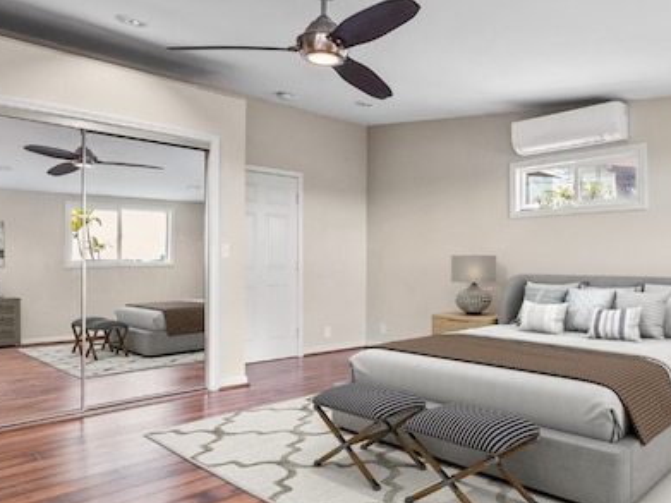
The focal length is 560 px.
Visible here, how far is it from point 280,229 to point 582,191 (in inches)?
130

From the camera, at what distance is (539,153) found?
18.1 ft

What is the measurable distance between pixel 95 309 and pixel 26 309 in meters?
0.44

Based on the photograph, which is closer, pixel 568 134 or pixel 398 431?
pixel 398 431

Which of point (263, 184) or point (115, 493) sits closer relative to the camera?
point (115, 493)

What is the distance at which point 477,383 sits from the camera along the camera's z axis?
3.02 m

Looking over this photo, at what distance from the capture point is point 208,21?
3.91 meters

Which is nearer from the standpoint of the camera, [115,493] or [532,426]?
[532,426]

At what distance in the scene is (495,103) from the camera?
5.49m

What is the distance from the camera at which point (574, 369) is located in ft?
9.37

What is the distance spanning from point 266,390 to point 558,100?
385 centimetres

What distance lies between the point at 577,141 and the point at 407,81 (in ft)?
5.59

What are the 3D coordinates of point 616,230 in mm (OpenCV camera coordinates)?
(2676, -199, 4990)

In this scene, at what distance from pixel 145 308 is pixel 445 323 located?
2.80 m

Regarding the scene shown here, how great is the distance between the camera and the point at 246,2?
3.56 metres

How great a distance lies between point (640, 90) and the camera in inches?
180

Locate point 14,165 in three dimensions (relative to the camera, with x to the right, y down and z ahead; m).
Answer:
(-2.19, -0.59, 4.24)

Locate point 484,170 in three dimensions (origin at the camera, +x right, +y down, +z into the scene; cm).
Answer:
(167, -89, 604)

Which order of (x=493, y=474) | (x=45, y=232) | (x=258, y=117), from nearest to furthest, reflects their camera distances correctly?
(x=493, y=474)
(x=45, y=232)
(x=258, y=117)

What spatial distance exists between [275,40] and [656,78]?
119 inches

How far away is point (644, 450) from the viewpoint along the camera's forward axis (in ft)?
8.10

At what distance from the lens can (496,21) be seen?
11.6ft

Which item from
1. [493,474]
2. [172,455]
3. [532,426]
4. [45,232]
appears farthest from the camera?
[45,232]
